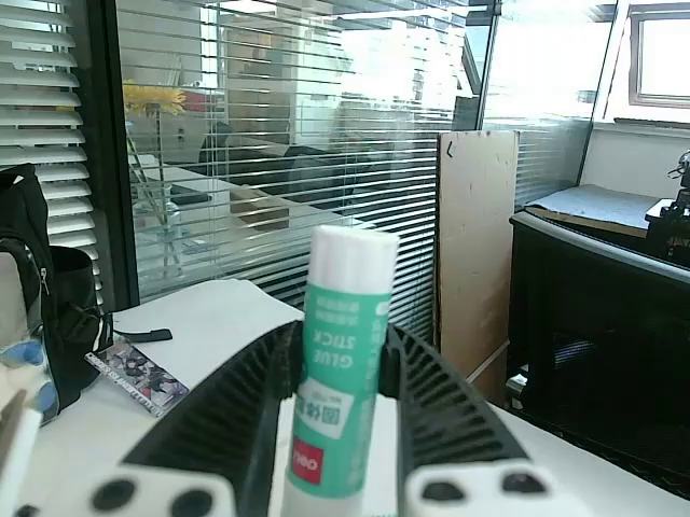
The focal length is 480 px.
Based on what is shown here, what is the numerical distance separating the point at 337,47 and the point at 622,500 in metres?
0.794

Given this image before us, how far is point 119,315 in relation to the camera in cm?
63.5

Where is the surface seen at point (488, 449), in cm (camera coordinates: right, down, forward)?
(2.4, 3.5, 8.9)

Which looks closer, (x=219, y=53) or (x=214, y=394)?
(x=214, y=394)

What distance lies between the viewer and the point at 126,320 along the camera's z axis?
0.622 metres

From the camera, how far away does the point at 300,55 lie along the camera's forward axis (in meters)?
0.825

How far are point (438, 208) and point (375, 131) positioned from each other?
0.225m

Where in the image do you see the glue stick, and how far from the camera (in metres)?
(340, 367), 0.124 metres

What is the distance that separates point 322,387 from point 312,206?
83.7 cm

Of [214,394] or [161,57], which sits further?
[161,57]

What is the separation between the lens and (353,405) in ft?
0.413

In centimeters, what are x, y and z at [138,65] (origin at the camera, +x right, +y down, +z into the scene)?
(-28.6, -25.6, 64.4)

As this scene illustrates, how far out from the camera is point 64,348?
0.466 metres

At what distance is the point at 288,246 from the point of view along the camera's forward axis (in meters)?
0.931

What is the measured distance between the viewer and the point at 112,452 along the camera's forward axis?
0.417m

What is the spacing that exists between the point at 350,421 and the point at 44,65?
2.058ft

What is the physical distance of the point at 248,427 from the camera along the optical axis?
3.74 inches

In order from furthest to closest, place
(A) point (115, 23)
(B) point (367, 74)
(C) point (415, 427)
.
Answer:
(B) point (367, 74) → (A) point (115, 23) → (C) point (415, 427)
